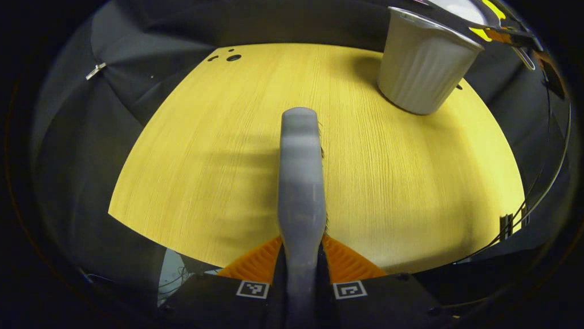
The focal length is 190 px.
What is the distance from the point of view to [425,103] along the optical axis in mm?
297

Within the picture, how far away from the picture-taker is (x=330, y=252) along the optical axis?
116mm

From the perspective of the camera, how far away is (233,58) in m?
0.522

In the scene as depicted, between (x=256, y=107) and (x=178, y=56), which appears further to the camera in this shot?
(x=178, y=56)

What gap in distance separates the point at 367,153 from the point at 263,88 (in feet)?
0.994

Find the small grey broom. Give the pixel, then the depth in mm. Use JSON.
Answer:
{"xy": [299, 174], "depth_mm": 132}

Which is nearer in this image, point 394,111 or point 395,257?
point 395,257

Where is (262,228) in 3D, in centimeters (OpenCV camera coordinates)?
(-4.5, 10.9, 25.6)

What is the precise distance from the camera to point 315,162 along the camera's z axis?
0.137m

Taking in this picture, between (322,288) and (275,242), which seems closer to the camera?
(322,288)

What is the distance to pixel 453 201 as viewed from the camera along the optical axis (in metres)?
0.236

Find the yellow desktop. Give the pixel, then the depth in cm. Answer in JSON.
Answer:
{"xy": [212, 161], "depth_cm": 31.9}

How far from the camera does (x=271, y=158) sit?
313mm

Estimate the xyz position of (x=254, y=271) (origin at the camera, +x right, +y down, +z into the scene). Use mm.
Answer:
(-23, 74, 92)

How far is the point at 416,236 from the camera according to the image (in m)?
0.222

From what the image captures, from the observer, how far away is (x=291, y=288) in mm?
96

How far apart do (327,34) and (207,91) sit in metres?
0.445

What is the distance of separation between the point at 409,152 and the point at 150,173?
1.784 ft

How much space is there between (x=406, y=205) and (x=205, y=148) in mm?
387

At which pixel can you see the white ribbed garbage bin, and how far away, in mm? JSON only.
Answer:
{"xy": [423, 70], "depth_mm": 233}
